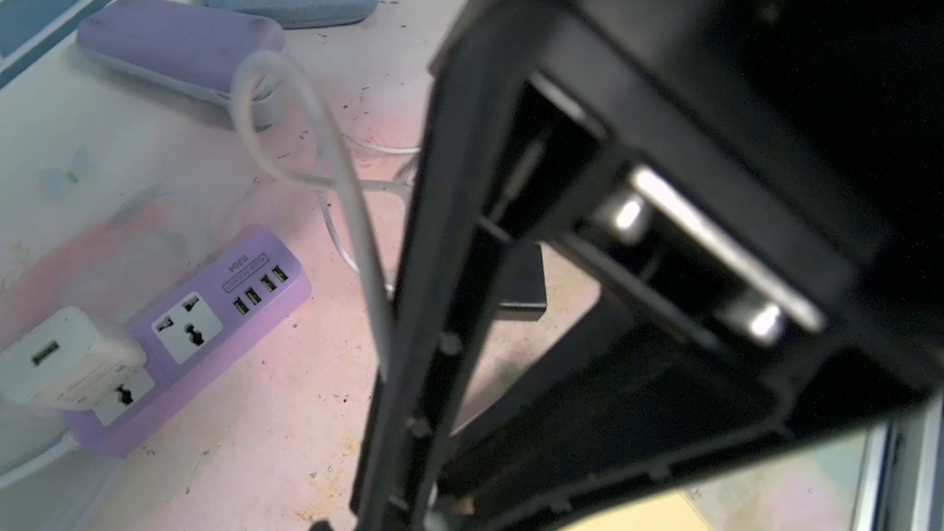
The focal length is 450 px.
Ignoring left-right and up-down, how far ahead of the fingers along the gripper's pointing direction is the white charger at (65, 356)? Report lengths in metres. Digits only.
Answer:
0.115
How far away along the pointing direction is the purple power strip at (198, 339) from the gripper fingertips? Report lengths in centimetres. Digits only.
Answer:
16.8
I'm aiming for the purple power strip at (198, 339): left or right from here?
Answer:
left
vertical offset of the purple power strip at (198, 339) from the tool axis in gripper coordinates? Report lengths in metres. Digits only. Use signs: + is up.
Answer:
-0.075
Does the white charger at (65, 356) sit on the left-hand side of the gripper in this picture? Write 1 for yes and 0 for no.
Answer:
1
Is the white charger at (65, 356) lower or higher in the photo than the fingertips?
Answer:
higher
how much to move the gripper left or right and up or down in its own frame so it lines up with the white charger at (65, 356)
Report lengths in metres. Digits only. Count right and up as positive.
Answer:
(-0.166, -0.046)
